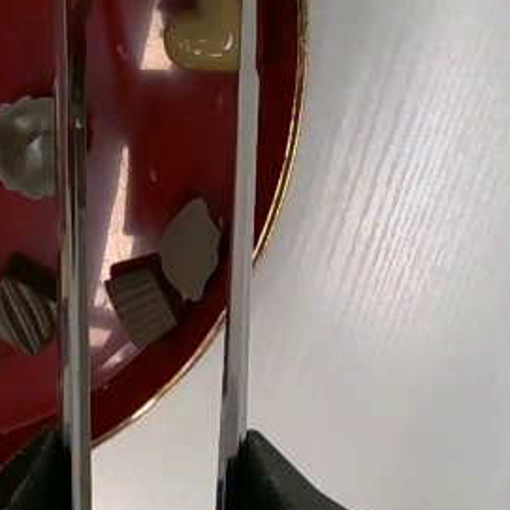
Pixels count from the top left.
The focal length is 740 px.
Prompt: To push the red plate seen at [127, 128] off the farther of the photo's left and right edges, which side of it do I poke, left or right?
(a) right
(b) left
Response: (b)

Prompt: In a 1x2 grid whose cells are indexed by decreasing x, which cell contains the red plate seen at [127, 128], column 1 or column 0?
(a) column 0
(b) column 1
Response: (b)

